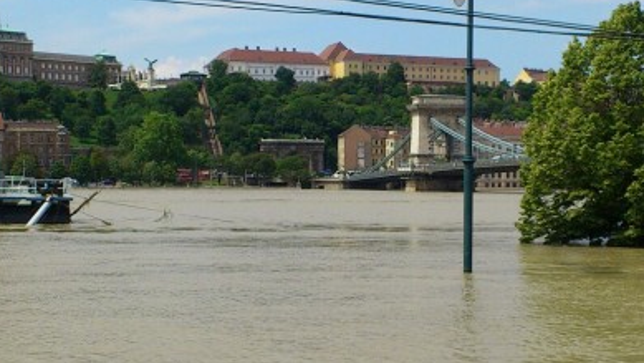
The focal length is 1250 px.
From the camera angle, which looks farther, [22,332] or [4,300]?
[4,300]

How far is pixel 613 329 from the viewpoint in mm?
17952

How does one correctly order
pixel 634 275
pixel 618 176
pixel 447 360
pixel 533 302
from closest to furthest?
1. pixel 447 360
2. pixel 533 302
3. pixel 634 275
4. pixel 618 176

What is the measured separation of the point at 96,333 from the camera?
17700 millimetres

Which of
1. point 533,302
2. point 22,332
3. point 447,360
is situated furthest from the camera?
point 533,302

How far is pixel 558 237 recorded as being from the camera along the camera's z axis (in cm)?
4008

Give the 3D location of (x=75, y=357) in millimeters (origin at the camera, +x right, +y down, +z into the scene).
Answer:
(-3023, 2156, 15448)

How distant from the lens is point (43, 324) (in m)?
18.9

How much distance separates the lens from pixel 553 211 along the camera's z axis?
3989 centimetres

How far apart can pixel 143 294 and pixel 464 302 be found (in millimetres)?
6228

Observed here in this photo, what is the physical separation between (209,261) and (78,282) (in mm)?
7546

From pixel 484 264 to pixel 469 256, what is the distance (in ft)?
15.2

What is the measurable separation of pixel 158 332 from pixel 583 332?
6068 millimetres

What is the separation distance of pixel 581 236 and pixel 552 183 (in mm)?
2058

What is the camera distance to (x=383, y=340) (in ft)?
55.1

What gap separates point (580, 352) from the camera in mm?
15581

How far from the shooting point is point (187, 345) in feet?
54.0

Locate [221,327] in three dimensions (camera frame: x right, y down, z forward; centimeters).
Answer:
(-149, 216, 1851)

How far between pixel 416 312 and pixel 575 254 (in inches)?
625

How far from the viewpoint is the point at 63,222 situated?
5679 centimetres

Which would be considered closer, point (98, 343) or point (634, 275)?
point (98, 343)

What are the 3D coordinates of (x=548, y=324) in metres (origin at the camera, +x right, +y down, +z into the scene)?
(3.41, 2.14, 18.60)

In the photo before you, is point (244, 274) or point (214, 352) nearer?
point (214, 352)
